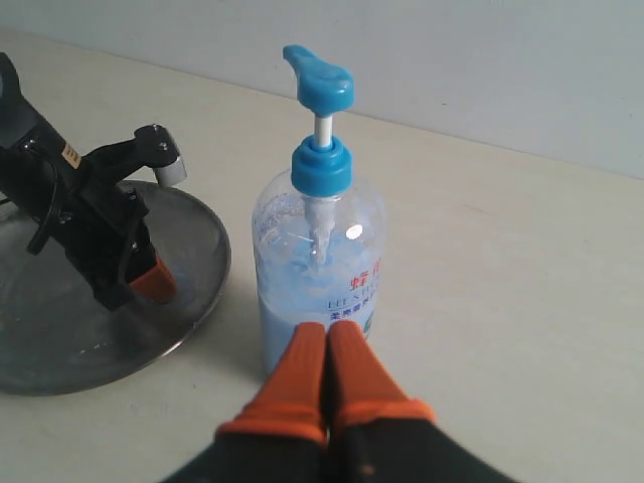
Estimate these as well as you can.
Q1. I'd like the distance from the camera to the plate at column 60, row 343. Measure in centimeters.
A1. 43.7 centimeters.

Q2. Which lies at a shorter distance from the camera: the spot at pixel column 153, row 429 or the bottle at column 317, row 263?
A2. The bottle at column 317, row 263.

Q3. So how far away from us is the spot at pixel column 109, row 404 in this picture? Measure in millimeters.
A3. 397 millimeters.

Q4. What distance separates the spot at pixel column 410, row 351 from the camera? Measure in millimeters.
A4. 435 millimeters.

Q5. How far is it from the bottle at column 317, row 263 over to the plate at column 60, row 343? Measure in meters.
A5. 0.279 meters.

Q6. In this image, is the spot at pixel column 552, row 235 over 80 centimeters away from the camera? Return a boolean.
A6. False

